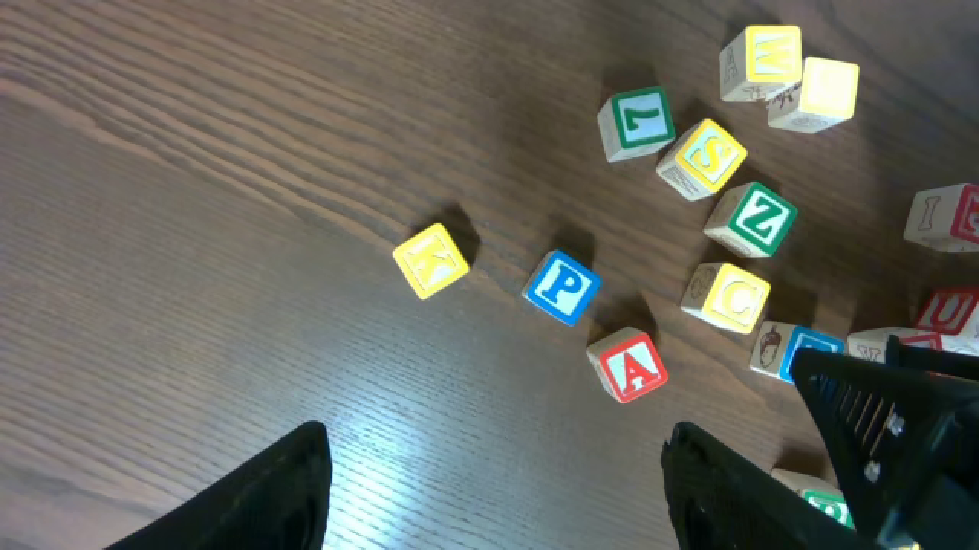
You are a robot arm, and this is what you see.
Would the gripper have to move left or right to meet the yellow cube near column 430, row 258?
The answer is left.
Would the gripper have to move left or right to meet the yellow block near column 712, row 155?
The answer is right.
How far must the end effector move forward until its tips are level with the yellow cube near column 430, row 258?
Roughly 16.5 cm.
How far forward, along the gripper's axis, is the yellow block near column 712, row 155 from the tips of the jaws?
The yellow block near column 712, row 155: 19.4 cm.
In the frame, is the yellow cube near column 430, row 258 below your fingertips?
No.
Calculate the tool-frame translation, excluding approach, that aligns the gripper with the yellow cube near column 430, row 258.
Go 3.2 cm left and 3.4 cm down.
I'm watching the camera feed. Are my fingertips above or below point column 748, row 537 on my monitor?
In the 2D image, the fingertips are above point column 748, row 537.
